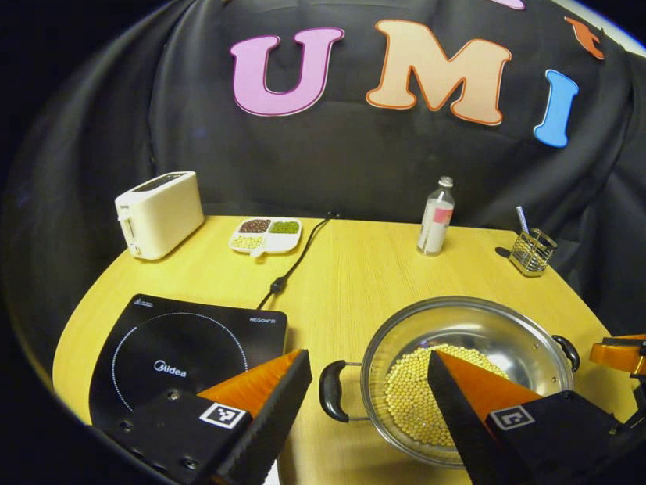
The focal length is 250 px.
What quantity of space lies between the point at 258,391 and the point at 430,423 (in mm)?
209

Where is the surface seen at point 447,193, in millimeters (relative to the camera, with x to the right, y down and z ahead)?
(247, -115, 448)

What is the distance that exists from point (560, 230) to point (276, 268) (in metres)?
0.89

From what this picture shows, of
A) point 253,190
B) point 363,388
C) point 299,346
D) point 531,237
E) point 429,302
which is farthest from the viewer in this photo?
point 253,190

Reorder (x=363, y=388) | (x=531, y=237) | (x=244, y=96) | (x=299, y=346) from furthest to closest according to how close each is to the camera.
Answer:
1. (x=244, y=96)
2. (x=531, y=237)
3. (x=299, y=346)
4. (x=363, y=388)

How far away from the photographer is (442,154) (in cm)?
53.8

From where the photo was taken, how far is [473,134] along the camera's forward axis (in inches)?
18.95

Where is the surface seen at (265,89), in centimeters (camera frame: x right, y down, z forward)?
(-17.0, -44.5, 52.5)

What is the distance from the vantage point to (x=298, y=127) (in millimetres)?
583

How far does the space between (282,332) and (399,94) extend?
587 millimetres

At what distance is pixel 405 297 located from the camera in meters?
0.39

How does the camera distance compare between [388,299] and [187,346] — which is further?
[388,299]

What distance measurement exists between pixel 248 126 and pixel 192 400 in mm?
697

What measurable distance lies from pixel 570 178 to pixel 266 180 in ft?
3.00

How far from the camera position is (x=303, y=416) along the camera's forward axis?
0.708 ft

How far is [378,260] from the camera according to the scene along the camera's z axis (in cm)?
49.6

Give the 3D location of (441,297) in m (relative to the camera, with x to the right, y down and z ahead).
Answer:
(0.146, 0.079, 0.279)

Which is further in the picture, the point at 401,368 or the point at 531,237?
the point at 531,237

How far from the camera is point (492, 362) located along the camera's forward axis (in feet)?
0.79

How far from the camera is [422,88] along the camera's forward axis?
444mm

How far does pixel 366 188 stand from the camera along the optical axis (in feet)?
2.10

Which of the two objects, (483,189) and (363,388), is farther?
(483,189)

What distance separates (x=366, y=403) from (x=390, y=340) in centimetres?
9.7
